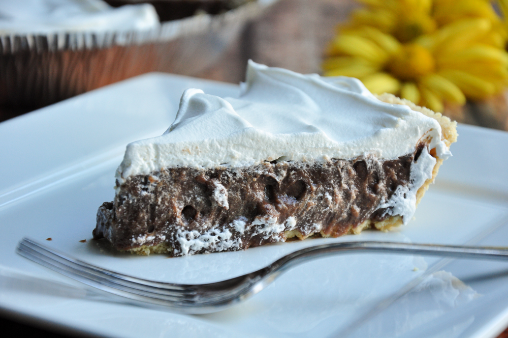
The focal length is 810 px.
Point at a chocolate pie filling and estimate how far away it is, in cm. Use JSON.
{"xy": [251, 204], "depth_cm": 24.3}
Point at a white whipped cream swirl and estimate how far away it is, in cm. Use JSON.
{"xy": [282, 124], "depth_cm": 25.0}
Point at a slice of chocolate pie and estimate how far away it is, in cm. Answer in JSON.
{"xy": [274, 166], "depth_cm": 24.2}
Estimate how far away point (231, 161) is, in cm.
23.7
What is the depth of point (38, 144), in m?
0.29
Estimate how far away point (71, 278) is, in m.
0.21
